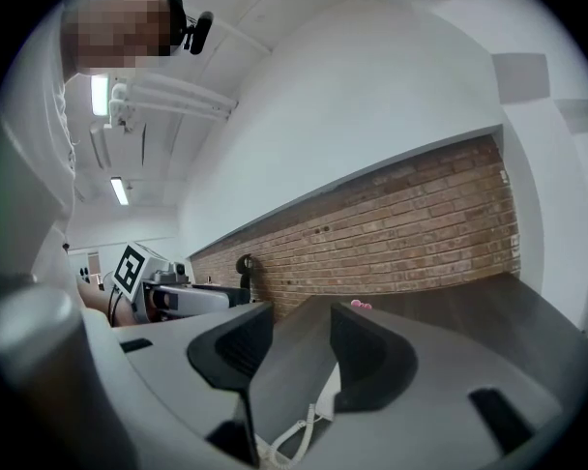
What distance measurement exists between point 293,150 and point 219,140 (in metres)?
1.342

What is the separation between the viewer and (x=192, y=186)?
93.79 inches

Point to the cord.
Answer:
(291, 440)

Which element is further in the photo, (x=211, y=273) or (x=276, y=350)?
(x=211, y=273)

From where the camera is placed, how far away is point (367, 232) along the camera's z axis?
75.7cm

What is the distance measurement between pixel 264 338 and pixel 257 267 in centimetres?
145.2

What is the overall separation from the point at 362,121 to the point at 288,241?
92.0 centimetres

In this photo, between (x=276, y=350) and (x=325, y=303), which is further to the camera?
(x=325, y=303)

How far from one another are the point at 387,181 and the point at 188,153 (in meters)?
3.037

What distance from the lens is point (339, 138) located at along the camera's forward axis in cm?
64.7

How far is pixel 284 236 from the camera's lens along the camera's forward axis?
116.7cm

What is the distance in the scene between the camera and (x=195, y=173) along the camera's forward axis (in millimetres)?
2221

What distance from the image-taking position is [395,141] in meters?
0.490

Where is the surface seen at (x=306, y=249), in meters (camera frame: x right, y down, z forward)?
(0.087, 0.101, 1.045)

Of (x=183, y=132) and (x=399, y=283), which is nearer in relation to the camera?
(x=399, y=283)

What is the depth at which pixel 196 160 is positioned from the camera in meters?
2.189

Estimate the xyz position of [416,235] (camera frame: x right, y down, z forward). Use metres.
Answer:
(0.604, 0.004, 0.591)

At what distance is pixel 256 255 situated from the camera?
1.453 metres
